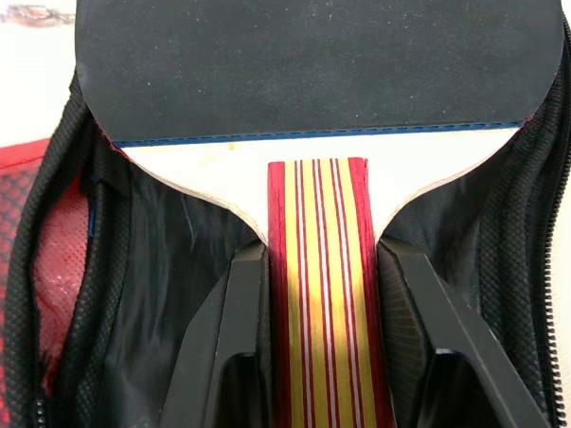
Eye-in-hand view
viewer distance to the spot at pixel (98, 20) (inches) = 4.6
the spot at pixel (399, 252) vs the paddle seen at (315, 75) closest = spot at pixel (399, 252)
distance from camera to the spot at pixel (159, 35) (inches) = 4.5
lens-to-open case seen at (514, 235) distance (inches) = 4.6
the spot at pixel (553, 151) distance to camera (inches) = 5.3
